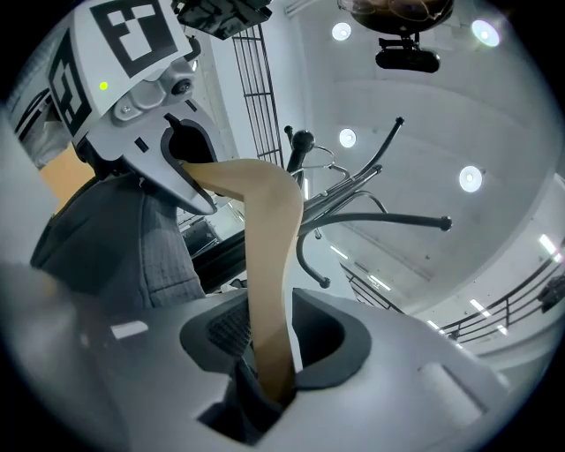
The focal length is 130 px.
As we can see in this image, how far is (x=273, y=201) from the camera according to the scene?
106 millimetres

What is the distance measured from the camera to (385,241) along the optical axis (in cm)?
467.3

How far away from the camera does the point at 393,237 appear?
14.088 ft

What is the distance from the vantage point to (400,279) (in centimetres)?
422.0

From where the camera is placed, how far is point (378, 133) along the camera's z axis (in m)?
3.013

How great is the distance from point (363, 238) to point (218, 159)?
6.534 meters

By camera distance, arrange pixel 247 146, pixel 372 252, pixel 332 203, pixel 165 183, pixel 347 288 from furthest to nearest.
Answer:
pixel 372 252 → pixel 247 146 → pixel 347 288 → pixel 332 203 → pixel 165 183

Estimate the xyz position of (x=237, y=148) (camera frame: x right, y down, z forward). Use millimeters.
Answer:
(-1254, -2179, 3471)

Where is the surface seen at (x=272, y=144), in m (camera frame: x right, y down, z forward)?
(-0.280, -2.540, 3.883)

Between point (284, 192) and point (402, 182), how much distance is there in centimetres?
507.9

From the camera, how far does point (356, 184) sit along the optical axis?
0.280m

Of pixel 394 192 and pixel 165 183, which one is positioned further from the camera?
pixel 394 192

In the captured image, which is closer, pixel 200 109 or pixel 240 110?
pixel 200 109

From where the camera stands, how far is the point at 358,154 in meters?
3.821

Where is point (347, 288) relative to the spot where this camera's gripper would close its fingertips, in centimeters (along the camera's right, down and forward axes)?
(130.0, 120.9, 218.3)

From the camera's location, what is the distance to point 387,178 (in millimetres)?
3540

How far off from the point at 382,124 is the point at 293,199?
4.900 meters

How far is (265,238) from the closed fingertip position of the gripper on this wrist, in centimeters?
4.2

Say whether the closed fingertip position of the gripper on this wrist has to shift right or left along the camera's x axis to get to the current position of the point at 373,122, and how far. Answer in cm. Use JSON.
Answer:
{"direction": "right", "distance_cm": 277.3}

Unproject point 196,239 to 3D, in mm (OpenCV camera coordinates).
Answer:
(-1959, 372, 2767)

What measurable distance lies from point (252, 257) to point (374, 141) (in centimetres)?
498.3

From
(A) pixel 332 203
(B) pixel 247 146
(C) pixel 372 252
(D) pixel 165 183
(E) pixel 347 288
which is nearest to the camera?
(D) pixel 165 183

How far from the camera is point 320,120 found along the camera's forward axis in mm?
4002

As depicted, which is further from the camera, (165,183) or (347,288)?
(347,288)

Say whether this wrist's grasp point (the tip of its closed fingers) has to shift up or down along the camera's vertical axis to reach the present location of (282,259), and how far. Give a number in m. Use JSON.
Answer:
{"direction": "up", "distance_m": 0.026}

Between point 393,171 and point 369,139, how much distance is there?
1.270 m

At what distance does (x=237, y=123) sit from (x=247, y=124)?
323 millimetres
